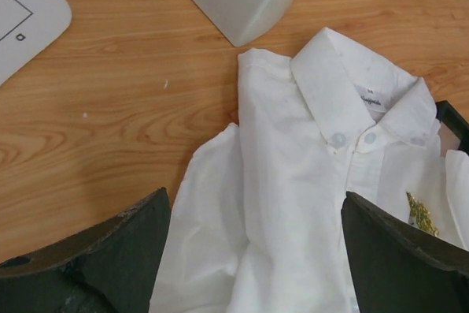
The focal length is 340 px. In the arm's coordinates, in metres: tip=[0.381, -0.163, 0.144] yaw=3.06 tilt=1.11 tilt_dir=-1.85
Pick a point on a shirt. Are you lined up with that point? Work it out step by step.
Shirt: pixel (334, 136)
Spot straight below the gripper: (199, 206)
Error right in the picture ≈ 0.120 m
Error up in the picture ≈ 0.066 m
Picture right, in the arm's axes = (cos(yaw), sin(yaw)) = (cos(3.06), sin(3.06)) = (-0.997, 0.082)
Picture up, in the arm's axes = (-sin(yaw), cos(yaw)) = (-0.082, -0.997)
Move = error right × picture right + error up × picture up = 0.120 × (-0.997, 0.082) + 0.066 × (-0.082, -0.997) = (-0.125, -0.056) m
Goal = tip + move = (0.381, -0.163) + (-0.125, -0.056) = (0.256, -0.219) m
Distance to move = √((-0.125)² + (-0.056)²) = 0.137 m
Lined up (within 0.02 m)? 0.137 ≥ 0.02, so no
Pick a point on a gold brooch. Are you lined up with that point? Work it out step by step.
Gold brooch: pixel (420, 215)
Spot straight below the gripper: (199, 206)
Error right in the picture ≈ 0.193 m
Error up in the picture ≈ -0.003 m
Picture right, in the arm's axes = (cos(yaw), sin(yaw)) = (cos(3.06), sin(3.06)) = (-0.997, 0.082)
Picture up, in the arm's axes = (-sin(yaw), cos(yaw)) = (-0.082, -0.997)
Move = error right × picture right + error up × picture up = 0.193 × (-0.997, 0.082) + (-0.003) × (-0.082, -0.997) = (-0.192, 0.019) m
Goal = tip + move = (0.381, -0.163) + (-0.192, 0.019) = (0.189, -0.144) m
Distance to move = √((-0.192)² + 0.019²) = 0.193 m
Lined up (within 0.02 m)? 0.193 ≥ 0.02, so no
